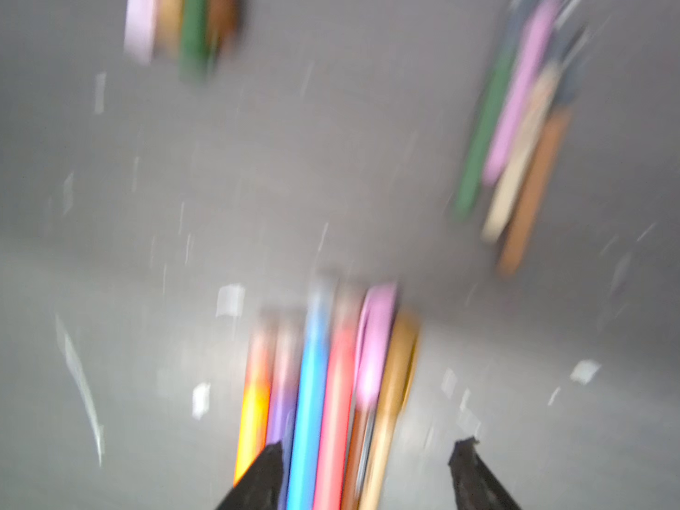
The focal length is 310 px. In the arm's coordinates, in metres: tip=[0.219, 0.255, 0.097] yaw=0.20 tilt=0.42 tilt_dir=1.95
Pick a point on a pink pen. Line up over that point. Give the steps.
Pink pen: at (538, 29)
Going straight down, the gripper lands at: (380, 371)
Error right in the image ≈ 0.083 m
Error up in the image ≈ 0.169 m
Image right, in the arm's axes = (cos(yaw), sin(yaw)) = (cos(0.20), sin(0.20)) = (0.980, 0.199)
Image up, in the arm's axes = (-sin(yaw), cos(yaw)) = (-0.199, 0.980)
Move = error right × image right + error up × image up = 0.083 × (0.980, 0.199) + 0.169 × (-0.199, 0.980) = (0.048, 0.182) m
New position = tip + move = (0.219, 0.255) + (0.048, 0.182) = (0.267, 0.437) m
Distance to move = √(0.048² + 0.182²) = 0.188 m
Lined up before the move (within 0.02 m)? 0.188 ≥ 0.02, so no
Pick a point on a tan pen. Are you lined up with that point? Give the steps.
Tan pen: at (405, 331)
Going straight down, the gripper lands at: (380, 371)
Error right in the image ≈ 0.014 m
Error up in the image ≈ 0.021 m
Image right, in the arm's axes = (cos(yaw), sin(yaw)) = (cos(0.20), sin(0.20)) = (0.980, 0.199)
Image up, in the arm's axes = (-sin(yaw), cos(yaw)) = (-0.199, 0.980)
Move = error right × image right + error up × image up = 0.014 × (0.980, 0.199) + 0.021 × (-0.199, 0.980) = (0.010, 0.023) m
New position = tip + move = (0.219, 0.255) + (0.010, 0.023) = (0.229, 0.278) m
Distance to move = √(0.010² + 0.023²) = 0.025 m
Lined up (within 0.02 m)? 0.025 ≥ 0.02, so no
